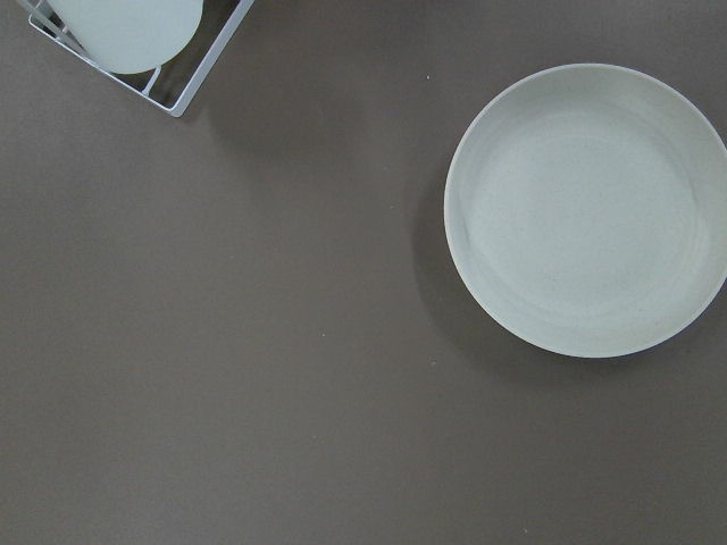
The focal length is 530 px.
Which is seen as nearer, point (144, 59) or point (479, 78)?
point (144, 59)

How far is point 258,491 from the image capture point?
14.76 inches

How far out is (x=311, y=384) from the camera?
380mm

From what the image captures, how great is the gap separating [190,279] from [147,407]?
97 mm

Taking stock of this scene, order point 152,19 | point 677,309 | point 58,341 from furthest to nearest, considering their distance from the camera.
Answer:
point 58,341 > point 677,309 > point 152,19

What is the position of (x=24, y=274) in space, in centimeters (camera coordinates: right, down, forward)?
(-25.3, -0.1, 39.3)

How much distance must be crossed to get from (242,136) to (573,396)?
306mm

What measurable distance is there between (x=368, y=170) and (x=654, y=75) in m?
0.224

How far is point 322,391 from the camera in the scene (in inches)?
14.92

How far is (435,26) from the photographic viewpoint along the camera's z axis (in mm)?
397

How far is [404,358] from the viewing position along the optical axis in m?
0.379

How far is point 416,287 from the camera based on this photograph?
383mm

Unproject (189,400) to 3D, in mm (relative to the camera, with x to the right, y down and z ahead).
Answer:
(-126, 90, 382)

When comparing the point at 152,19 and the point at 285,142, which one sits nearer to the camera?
the point at 152,19

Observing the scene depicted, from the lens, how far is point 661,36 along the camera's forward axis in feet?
1.288

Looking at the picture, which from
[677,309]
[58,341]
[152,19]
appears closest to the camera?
[152,19]

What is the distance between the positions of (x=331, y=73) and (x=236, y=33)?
0.260ft

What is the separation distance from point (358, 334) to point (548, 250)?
149mm

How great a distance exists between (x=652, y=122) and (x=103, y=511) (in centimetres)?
48.4

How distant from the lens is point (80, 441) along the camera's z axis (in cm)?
38.2

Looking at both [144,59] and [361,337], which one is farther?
[361,337]

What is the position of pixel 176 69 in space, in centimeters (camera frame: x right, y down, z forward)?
(-14.2, -15.6, 40.0)

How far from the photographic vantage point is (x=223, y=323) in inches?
15.16
